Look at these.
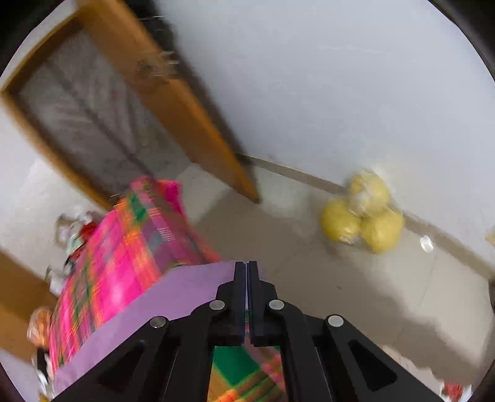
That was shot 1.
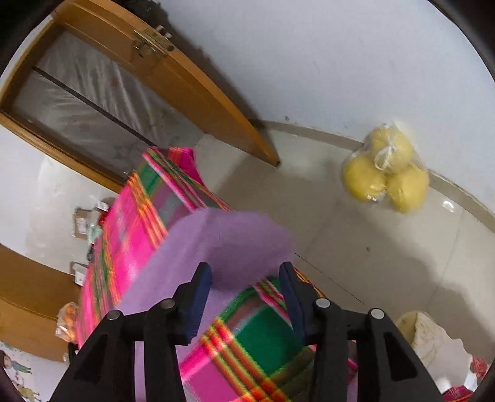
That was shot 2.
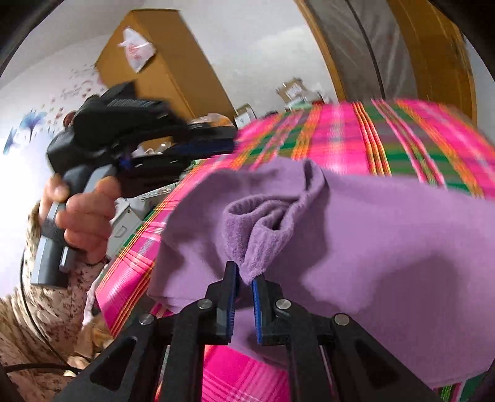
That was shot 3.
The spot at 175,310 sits 16.6 cm from the camera.
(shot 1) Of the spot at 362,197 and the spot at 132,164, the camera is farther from the spot at 132,164.
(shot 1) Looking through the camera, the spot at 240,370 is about 10.6 cm away.
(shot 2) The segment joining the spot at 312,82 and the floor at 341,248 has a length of 68.5 cm.
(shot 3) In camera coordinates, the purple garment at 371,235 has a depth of 13.6 cm.
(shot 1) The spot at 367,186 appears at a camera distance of 54.5 cm.
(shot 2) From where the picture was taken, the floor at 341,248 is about 70.4 cm away.
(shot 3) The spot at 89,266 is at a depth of 11.7 cm.
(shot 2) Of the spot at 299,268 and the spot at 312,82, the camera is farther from the spot at 299,268.
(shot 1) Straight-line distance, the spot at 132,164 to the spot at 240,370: 179.0 cm.
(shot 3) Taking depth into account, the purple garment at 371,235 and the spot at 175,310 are 19.7 cm apart.
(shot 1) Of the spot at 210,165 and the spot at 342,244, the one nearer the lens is the spot at 342,244.
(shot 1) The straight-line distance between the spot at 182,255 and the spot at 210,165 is 115.2 cm.
